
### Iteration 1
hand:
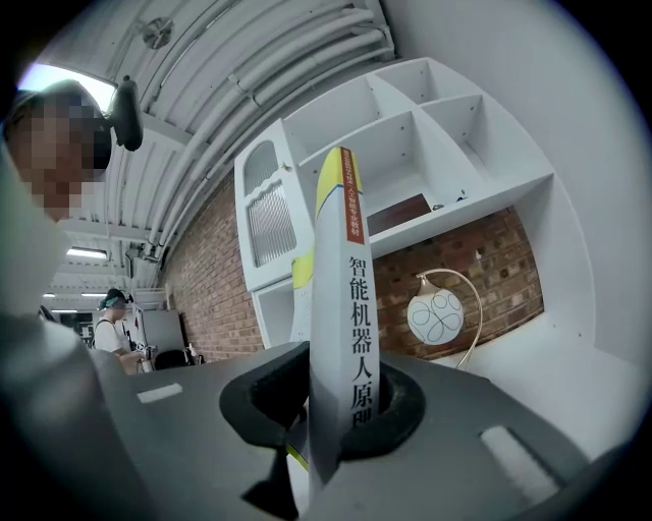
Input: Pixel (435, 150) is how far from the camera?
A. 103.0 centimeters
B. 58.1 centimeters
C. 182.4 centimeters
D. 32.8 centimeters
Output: D
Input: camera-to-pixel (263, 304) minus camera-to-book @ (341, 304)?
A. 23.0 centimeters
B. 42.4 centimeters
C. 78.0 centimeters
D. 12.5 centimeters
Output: B
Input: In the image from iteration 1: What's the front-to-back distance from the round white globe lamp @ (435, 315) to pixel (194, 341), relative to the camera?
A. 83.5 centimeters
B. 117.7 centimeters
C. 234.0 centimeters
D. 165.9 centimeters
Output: B

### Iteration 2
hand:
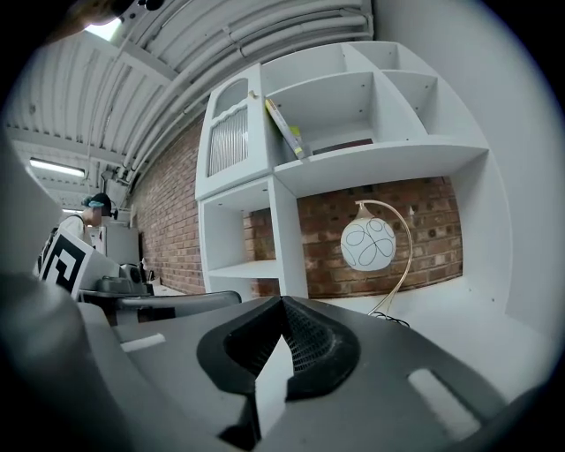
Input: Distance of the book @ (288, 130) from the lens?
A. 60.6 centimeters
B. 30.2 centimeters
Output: B
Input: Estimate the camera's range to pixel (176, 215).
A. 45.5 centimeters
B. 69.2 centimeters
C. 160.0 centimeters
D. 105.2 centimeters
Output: D
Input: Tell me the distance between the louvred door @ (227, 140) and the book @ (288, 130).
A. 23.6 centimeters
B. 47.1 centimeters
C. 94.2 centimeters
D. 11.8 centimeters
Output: A
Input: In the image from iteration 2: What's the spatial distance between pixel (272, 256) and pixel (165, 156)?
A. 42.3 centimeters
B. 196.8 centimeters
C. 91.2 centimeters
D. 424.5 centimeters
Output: B
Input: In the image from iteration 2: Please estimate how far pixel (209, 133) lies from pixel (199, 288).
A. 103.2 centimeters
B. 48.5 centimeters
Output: A
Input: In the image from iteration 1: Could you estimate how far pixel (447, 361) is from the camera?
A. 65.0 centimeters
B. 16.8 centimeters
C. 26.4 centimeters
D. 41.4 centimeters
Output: D
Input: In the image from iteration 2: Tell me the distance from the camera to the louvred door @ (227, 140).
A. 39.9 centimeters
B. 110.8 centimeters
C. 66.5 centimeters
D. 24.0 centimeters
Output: A
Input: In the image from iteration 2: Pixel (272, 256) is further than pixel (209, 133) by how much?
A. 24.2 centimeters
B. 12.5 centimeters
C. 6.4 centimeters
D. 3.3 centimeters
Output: A
